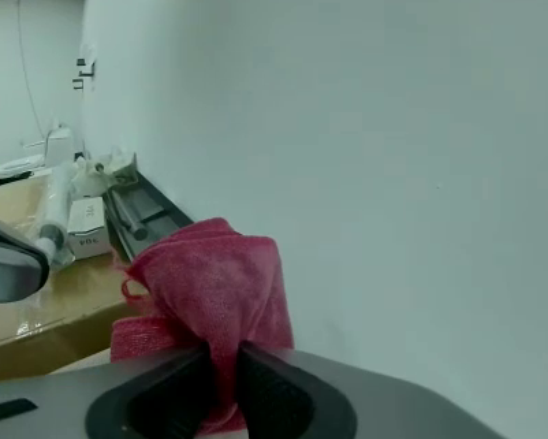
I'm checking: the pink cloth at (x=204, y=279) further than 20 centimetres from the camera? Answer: no
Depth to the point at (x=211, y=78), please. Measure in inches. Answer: 7.6 inches
